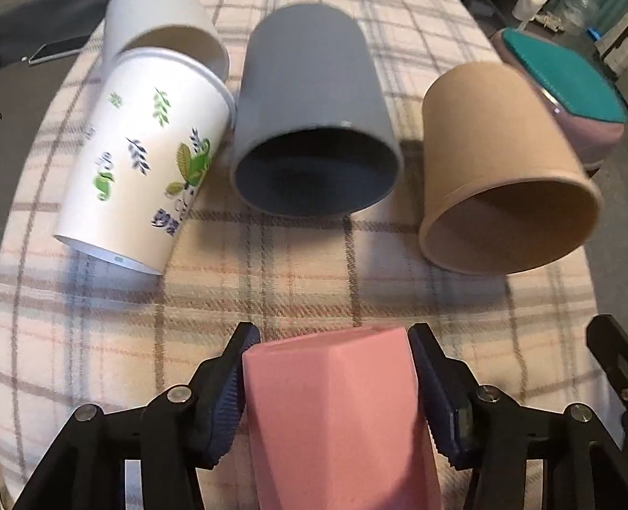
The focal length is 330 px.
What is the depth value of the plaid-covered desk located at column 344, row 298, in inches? 6.1in
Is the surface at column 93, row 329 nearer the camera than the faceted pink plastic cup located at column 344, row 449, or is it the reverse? the faceted pink plastic cup located at column 344, row 449
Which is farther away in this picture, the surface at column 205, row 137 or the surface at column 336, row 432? the surface at column 205, row 137
